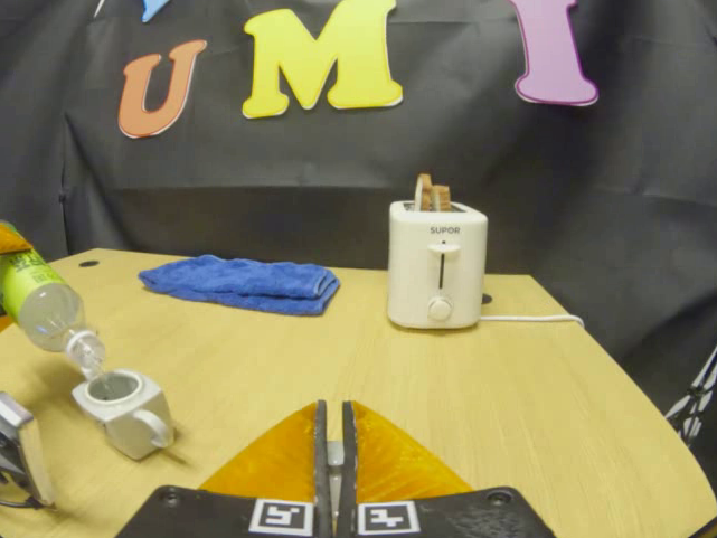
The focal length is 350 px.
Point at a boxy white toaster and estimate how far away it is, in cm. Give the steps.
Pixel: (434, 238)
Edges: (388, 265), (484, 265)
Span in the image = 484 - 388 = 96 px
Physical span: about 11.8 cm
Distance = focal length * physical span / span in the image = 350 * 11.8 / 96 = 43.0 cm
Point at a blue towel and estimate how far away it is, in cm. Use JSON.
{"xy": [290, 289], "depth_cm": 52.6}
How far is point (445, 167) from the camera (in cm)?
58.3
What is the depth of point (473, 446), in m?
0.21
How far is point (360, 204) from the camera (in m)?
0.66
